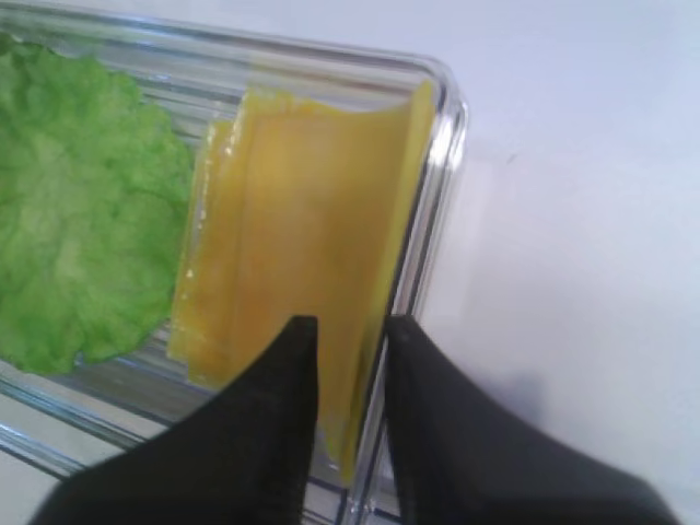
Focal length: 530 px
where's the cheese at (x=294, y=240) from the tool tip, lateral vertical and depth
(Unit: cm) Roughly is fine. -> 2 left; 1 up; 5 forward
